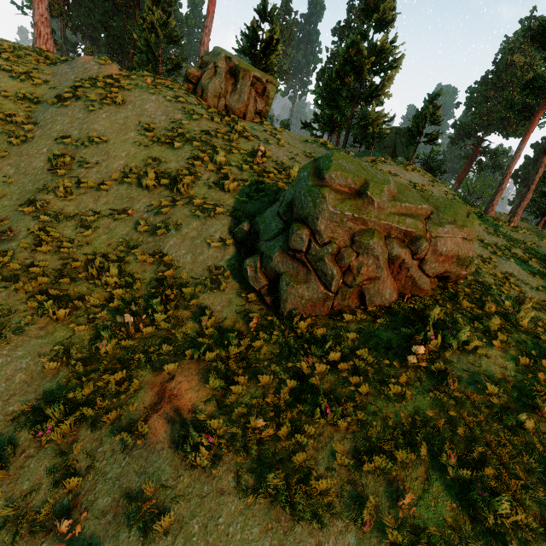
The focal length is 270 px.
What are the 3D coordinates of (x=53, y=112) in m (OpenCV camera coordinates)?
(-8.24, -6.03, 10.23)

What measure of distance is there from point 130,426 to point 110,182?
7.55 m

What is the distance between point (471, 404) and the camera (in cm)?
525

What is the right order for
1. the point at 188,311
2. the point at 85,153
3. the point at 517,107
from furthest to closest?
the point at 517,107, the point at 85,153, the point at 188,311

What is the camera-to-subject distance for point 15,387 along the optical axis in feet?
17.8

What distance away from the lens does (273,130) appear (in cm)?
1336

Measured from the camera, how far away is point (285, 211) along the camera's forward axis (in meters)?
7.12

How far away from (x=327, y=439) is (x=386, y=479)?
1087mm

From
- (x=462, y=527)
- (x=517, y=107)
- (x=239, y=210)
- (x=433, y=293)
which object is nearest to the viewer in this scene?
(x=462, y=527)

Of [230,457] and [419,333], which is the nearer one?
[230,457]

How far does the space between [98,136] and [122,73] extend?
5068 millimetres

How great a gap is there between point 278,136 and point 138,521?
43.7ft

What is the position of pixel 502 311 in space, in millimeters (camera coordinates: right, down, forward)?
(6336, 1074, 7551)

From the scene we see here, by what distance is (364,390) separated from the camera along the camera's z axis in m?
5.54

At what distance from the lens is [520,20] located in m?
53.7

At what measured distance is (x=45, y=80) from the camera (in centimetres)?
1168

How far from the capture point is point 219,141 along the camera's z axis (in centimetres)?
1096

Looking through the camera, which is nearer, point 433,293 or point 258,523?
point 258,523

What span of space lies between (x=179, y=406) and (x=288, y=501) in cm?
245

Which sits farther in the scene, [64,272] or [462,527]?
[64,272]

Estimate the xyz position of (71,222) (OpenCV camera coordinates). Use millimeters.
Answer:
(-5988, -1506, 8102)

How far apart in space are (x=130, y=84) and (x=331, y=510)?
50.4ft

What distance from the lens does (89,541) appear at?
13.7 ft
